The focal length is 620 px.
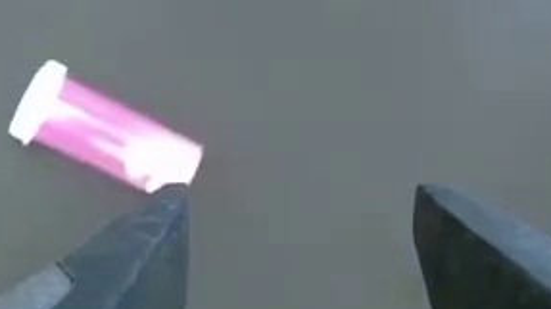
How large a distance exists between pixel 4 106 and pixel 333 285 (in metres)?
0.141

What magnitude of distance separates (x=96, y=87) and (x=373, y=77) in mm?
113

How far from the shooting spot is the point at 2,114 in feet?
0.708

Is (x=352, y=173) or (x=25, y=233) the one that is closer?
(x=25, y=233)

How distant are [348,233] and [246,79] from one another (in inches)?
2.89

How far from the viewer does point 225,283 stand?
23.6 cm

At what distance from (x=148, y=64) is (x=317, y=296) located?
11.1 centimetres

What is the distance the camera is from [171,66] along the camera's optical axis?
0.772 ft

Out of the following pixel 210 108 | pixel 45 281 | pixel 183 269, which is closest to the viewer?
pixel 45 281

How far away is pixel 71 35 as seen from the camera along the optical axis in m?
0.225

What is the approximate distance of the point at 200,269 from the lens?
0.766 feet

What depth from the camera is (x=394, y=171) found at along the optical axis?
0.261 m

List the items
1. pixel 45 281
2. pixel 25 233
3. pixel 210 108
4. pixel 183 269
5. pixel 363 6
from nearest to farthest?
pixel 45 281 < pixel 183 269 < pixel 25 233 < pixel 210 108 < pixel 363 6

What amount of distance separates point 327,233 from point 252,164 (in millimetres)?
41

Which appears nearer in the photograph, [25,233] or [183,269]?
[183,269]

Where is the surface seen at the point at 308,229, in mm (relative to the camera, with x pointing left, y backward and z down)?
(-12, -248, 29)

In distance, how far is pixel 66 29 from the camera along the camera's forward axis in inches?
8.82

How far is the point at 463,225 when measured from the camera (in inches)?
3.39

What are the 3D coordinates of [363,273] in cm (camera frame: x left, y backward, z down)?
(-3.5, -25.4, 4.7)

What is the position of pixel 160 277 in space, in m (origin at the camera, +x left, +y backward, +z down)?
(0.016, -0.084, 0.016)

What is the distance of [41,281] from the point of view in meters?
0.070

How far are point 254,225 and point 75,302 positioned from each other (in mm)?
177
